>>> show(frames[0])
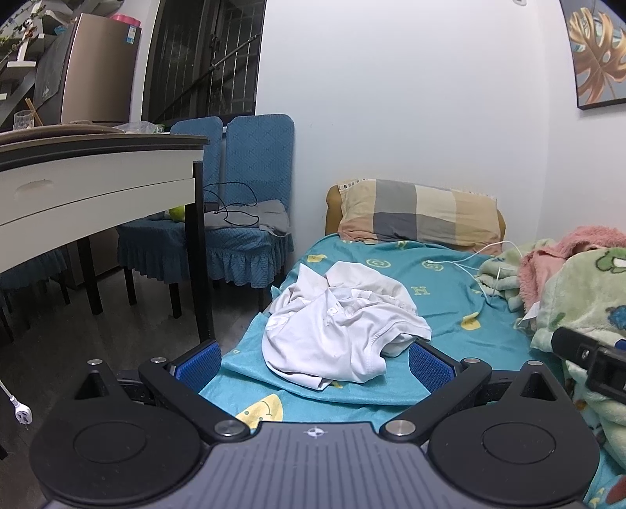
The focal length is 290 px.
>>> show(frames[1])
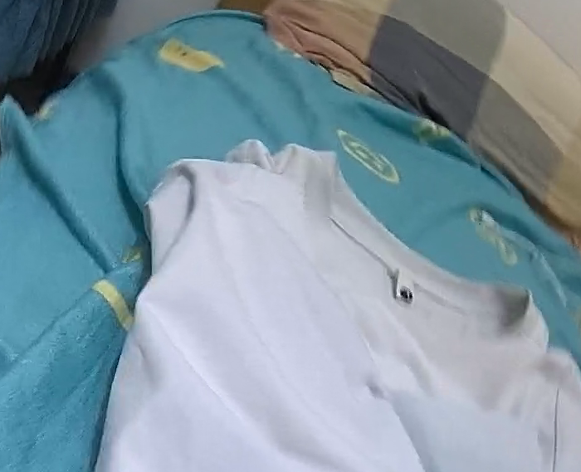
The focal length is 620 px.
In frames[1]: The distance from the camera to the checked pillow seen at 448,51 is 836 millimetres.
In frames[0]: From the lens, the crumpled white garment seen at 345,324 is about 428 millimetres away.
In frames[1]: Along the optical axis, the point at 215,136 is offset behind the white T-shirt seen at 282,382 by 240 millimetres.
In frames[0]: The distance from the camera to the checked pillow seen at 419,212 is 1094 millimetres.
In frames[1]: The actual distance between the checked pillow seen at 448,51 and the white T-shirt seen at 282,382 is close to 743 millimetres.
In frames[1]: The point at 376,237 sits 442 millimetres from the camera.
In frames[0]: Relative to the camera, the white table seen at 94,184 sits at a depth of 430 millimetres.
